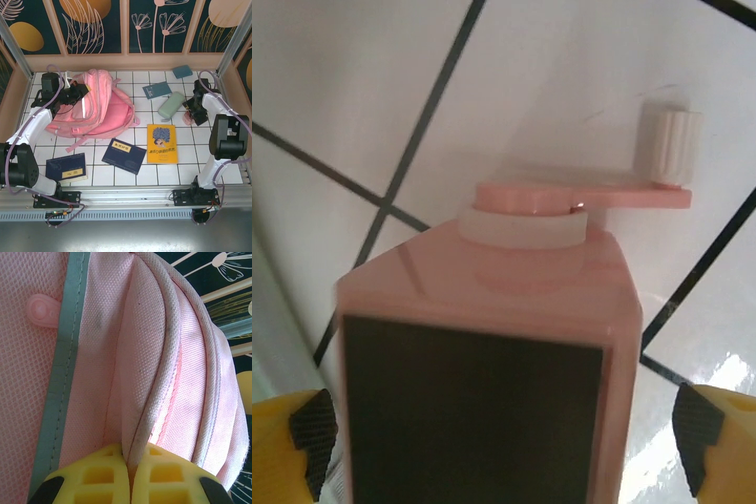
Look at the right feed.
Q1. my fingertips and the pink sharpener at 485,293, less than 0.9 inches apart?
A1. No.

